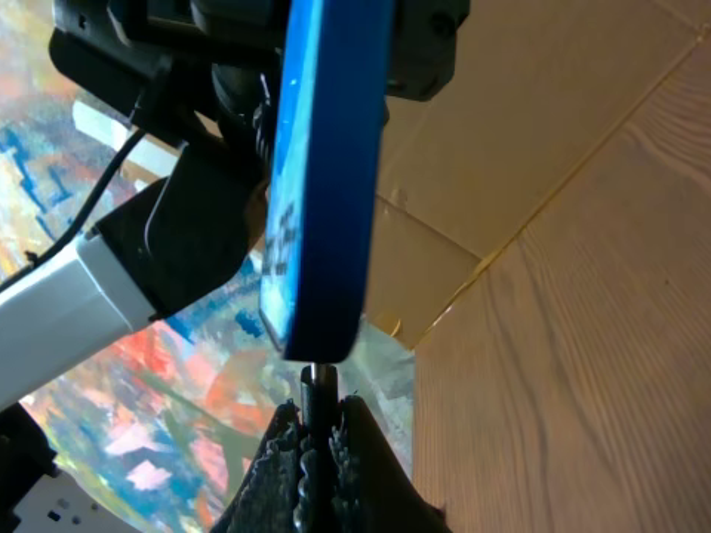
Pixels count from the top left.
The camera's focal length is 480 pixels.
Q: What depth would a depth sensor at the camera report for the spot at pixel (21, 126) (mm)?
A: 786
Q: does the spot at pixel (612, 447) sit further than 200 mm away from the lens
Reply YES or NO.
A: YES
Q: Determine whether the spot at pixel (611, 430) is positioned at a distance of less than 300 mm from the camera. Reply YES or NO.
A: NO
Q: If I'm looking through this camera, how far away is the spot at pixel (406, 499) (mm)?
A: 62
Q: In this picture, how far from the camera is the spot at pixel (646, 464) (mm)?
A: 359
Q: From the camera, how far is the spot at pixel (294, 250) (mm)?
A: 50
